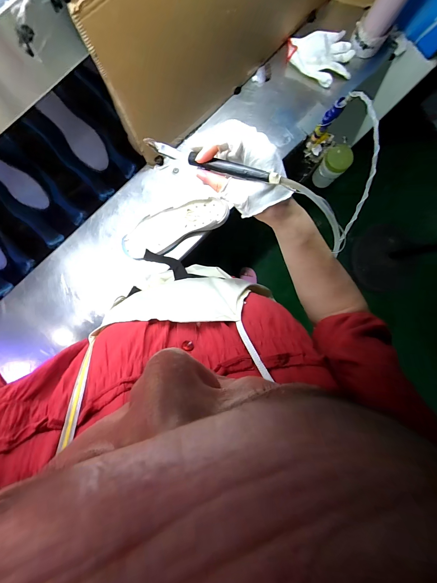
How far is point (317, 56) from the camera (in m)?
0.669
